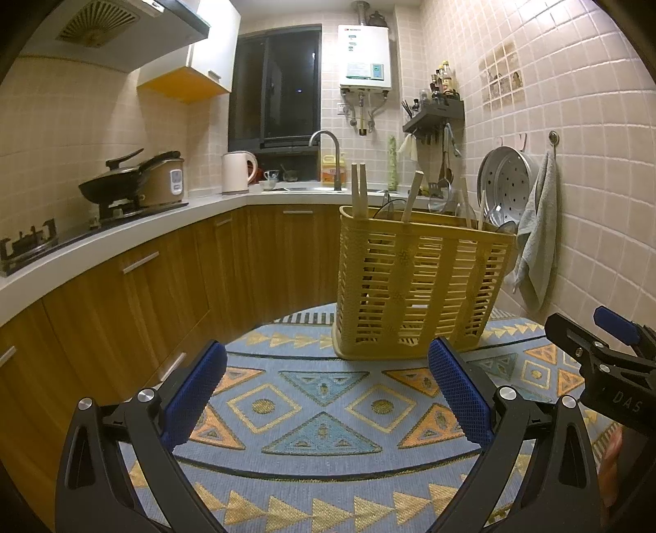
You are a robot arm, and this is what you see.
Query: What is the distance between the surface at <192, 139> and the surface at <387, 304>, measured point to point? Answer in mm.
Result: about 1730 millimeters
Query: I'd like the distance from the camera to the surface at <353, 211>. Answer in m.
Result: about 0.197 meters
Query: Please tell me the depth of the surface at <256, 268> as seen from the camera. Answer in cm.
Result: about 129.7 centimeters
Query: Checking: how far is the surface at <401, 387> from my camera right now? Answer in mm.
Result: about 215 millimeters
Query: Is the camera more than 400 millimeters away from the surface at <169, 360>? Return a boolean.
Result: true
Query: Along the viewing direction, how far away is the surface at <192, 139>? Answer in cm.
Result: about 133.7 centimeters
